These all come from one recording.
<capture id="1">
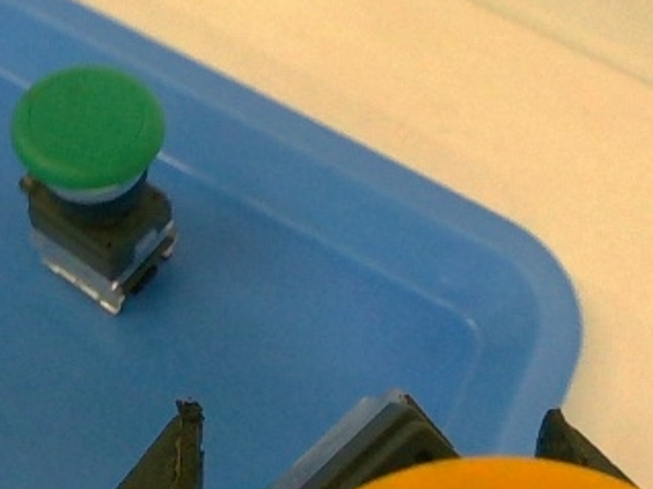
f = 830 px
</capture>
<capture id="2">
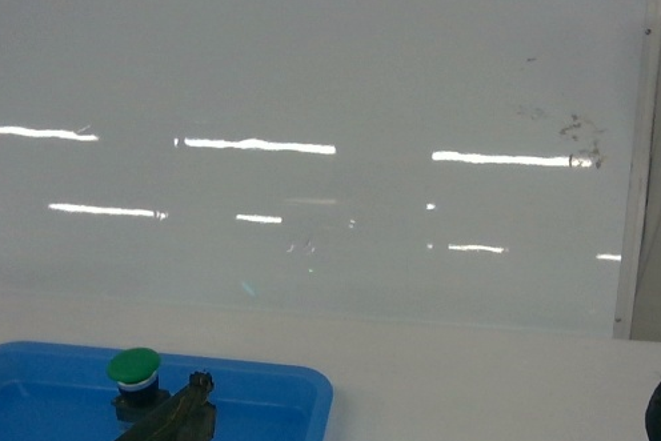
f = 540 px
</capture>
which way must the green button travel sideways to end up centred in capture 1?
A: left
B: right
B: right
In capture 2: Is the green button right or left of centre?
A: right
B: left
B: left
